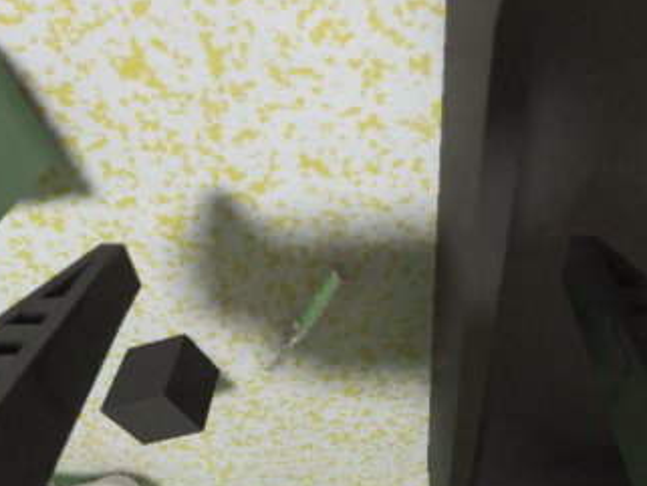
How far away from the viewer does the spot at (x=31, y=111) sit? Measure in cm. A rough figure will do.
14 cm from the camera.
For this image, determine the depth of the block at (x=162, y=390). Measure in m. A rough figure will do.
Its depth is about 0.18 m.
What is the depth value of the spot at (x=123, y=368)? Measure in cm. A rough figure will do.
About 20 cm from the camera.
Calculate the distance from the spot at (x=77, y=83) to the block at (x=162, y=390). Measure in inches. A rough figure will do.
Roughly 4 in in a straight line.
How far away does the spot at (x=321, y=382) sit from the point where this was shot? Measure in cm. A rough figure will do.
The depth is 22 cm.
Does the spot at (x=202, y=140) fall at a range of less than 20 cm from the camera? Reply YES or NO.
YES
